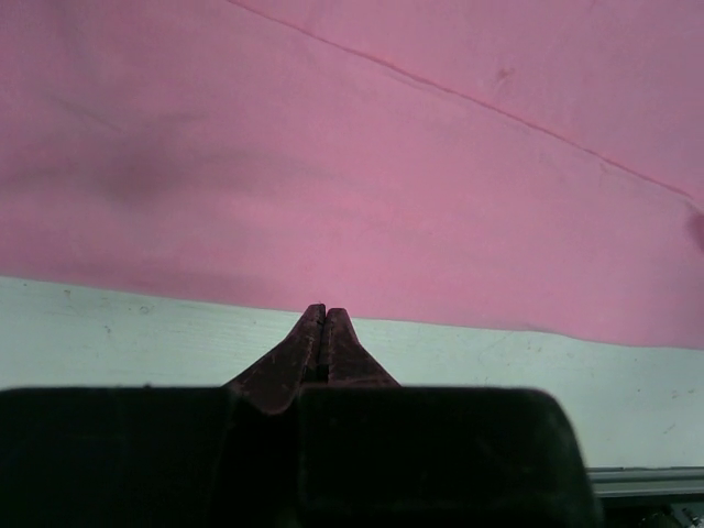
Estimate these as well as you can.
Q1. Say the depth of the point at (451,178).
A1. 21.3 cm

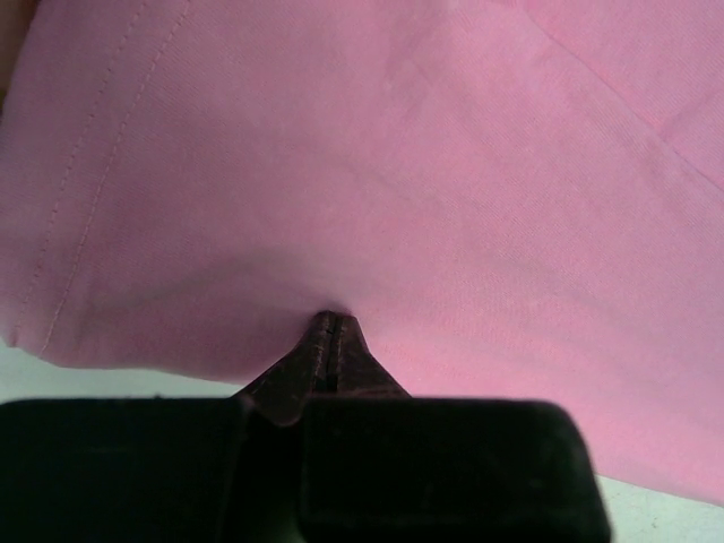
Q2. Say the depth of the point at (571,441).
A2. 3.3 cm

